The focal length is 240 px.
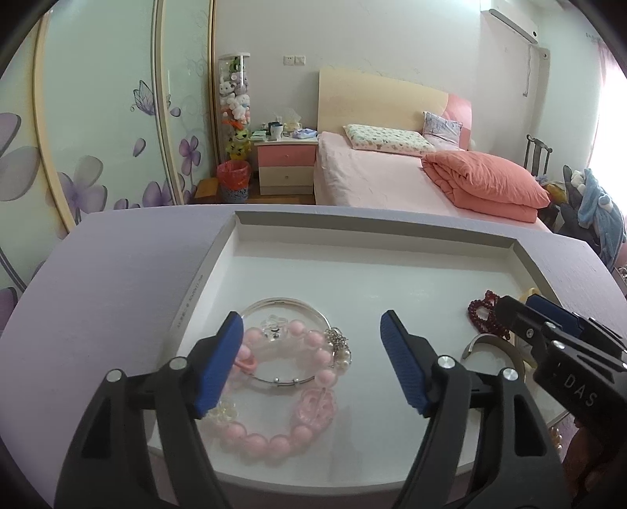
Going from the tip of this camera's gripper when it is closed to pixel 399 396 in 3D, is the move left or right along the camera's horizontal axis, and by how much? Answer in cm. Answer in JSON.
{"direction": "right", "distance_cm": 5.5}

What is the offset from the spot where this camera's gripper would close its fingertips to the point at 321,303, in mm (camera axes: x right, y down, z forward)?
(7, 2, 53)

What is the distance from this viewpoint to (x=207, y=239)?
9.55 inches

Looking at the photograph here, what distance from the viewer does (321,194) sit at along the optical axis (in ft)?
4.483

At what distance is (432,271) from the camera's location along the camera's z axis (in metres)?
0.213

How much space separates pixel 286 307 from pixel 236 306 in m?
0.039

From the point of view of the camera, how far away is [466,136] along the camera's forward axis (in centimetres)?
177.0

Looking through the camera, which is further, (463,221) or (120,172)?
(120,172)

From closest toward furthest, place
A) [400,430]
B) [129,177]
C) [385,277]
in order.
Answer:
[400,430]
[385,277]
[129,177]

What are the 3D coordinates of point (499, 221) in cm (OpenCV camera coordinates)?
(95.2, -17.5, 94.6)

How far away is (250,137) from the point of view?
5.302 ft

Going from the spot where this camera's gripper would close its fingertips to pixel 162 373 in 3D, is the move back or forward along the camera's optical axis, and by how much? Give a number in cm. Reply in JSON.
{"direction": "back", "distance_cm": 6.8}

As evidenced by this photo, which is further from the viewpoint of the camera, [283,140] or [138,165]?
[283,140]

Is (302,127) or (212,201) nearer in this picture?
(212,201)

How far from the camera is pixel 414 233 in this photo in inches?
8.84

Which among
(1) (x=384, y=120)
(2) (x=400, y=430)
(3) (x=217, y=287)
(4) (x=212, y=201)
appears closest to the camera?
(2) (x=400, y=430)

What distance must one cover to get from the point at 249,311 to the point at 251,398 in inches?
2.64

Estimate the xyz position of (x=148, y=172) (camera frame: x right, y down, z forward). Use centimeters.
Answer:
(-83.6, -42.4, 96.4)

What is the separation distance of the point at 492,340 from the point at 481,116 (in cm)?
266.6

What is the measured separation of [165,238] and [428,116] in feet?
7.101

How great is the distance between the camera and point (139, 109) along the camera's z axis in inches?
30.03

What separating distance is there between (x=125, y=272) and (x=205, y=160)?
1778mm

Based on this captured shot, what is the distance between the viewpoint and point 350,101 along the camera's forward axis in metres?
1.658

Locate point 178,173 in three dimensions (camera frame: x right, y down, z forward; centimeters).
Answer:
(-82.3, -50.6, 125.0)

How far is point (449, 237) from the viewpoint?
0.734 ft

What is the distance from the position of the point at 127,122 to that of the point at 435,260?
1225 mm

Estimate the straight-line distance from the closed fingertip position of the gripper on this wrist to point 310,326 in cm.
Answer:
3.8
